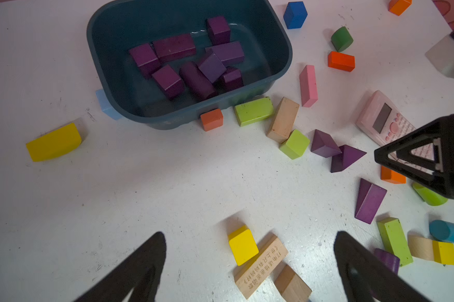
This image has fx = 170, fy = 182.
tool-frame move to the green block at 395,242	right 22 cm; down 15 cm; forward 11 cm
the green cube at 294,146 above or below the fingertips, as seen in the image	above
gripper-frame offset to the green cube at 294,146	right 7 cm; down 3 cm; forward 16 cm
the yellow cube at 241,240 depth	21 cm
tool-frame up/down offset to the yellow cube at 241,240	down 11 cm
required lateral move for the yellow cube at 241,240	left
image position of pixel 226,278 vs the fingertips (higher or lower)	lower
